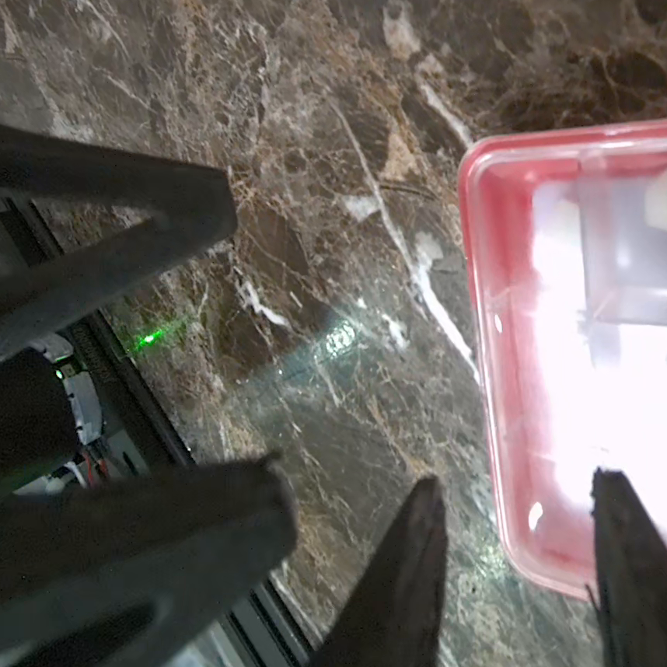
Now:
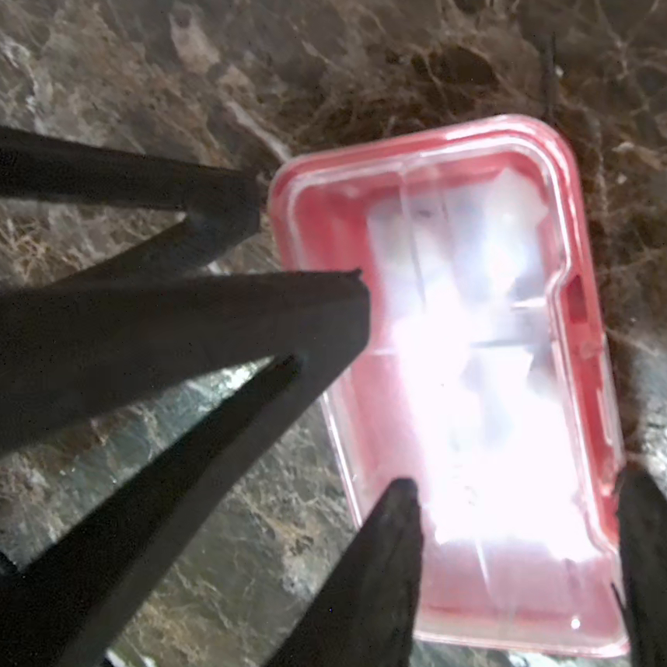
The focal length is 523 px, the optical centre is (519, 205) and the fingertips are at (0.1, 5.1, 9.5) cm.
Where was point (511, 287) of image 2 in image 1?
[663, 275]
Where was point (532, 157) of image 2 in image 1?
out of view
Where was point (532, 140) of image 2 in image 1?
out of view
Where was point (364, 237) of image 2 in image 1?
[529, 214]
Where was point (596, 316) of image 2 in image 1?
out of view
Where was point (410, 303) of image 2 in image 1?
[566, 276]
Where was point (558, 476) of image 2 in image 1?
out of view
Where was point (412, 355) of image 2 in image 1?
[559, 323]
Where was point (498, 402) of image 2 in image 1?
[636, 377]
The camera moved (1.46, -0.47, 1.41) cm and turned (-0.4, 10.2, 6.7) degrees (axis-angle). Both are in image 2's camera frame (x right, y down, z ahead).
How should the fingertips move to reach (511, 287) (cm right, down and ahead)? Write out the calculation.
Same point in image 1: (663, 275)
Lens distortion: small
With the camera's turn undone = (663, 275) rotated by (0.4, -10.2, -6.7) degrees = (573, 258)
Shift in x = 573 − 511 = 62 px
Pixels from centre = 573 − 519 = 54 px
Depth = (focal length × move right − pixels from centre × move ahead) ÷ shift = (523 × 1.46 − 54 × 1.41) ÷ 62 = (763.58 − 76.14) ÷ 62 = 687.44 ÷ 62 = 11.1 cm
Right of the camera = (x − centre x) × depth ÷ focal length = (511 − 519) × 11.1 ÷ 523 = -0.2 cm
Down from the camera = (y − centre y) × depth ÷ focal length = (287 − 205) × 11.1 ÷ 523 = 1.7 cm
Offset = (right, down, depth) − fingertips = (-0.2, 1.7, 11.1) − (0.1, 5.1, 9.5) = (-0.3, -3.4, 1.6) cm
Would the fingertips close on that exact spot? no
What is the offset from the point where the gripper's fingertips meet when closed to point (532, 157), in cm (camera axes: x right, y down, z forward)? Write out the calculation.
Same point in image 1: out of view, so can't triangulate
Estimated depth ≈ 10.0 cm
Right of the camera = (x − centre x) × depth ÷ focal length = (532 − 519) × 10.0 ÷ 523 = 0.2 cm
Down from the camera = (y − centre y) × depth ÷ focal length = (157 − 205) × 10.0 ÷ 523 = -0.9 cm
Offset = (right, down, depth) − fingertips = (0.2, -0.9, 10.0) − (0.1, 5.1, 9.5) = (0.1, -6.0, 0.5) cm
Would the fingertips close on that exact spot? no
